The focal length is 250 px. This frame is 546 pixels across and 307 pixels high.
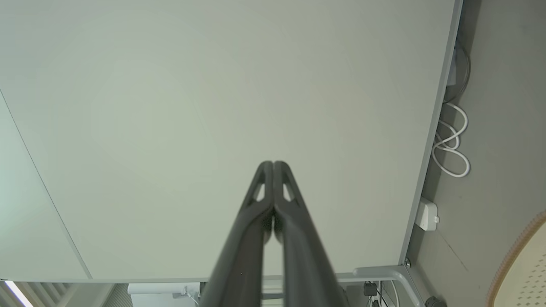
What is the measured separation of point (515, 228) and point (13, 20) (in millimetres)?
1222

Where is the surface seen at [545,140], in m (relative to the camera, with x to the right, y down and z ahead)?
(0.510, -0.024, 0.437)

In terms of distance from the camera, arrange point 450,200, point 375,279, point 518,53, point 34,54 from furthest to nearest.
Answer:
point 375,279
point 450,200
point 34,54
point 518,53

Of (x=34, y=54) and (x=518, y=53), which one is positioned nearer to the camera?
(x=518, y=53)

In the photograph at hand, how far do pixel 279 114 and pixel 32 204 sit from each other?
84.3cm

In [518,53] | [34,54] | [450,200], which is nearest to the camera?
[518,53]

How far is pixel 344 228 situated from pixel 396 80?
491 millimetres

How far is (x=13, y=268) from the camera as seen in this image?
90.9 cm

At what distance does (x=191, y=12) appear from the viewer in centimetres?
55.8

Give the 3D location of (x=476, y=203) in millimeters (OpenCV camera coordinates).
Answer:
(524, 130, 624)

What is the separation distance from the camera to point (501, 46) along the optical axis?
52.3 cm

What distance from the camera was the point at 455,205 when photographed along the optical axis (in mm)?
704

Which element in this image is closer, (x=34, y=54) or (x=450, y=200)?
(x=34, y=54)

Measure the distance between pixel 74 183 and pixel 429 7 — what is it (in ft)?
3.50

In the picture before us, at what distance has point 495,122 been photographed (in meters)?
0.55

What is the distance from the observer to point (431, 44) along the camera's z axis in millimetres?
587

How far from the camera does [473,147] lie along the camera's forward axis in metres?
0.62

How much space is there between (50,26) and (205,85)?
374 mm

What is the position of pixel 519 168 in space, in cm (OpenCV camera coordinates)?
(51.5, 3.0, 49.6)

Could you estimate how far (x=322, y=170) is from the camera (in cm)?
73.4

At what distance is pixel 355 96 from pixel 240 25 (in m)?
0.33

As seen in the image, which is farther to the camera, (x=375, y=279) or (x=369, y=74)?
(x=375, y=279)

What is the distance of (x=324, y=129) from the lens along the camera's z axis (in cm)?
67.9
